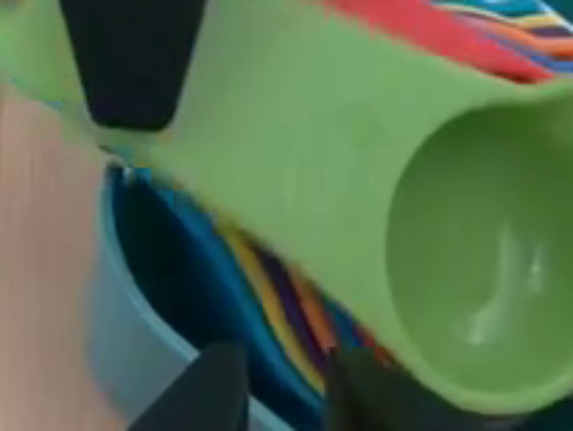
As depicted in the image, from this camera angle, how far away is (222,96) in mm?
126

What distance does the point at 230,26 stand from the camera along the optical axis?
4.91 inches

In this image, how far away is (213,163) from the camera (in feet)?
0.416

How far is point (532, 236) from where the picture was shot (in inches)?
5.99

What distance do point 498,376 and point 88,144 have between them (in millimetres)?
119

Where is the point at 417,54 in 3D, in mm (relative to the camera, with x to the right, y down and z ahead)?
(18, -23, 132)

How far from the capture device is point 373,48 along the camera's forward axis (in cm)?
13.1

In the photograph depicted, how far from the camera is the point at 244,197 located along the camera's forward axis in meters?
0.128

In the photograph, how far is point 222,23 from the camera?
12.4cm

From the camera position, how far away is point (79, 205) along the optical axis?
0.693 ft

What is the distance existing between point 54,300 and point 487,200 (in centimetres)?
9.9

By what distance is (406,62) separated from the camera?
132 millimetres

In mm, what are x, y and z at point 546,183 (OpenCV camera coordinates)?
(41, -5, 150)

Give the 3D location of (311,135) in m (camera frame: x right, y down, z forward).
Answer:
(0.003, -0.011, 0.129)

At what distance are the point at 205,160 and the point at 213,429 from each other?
54 mm
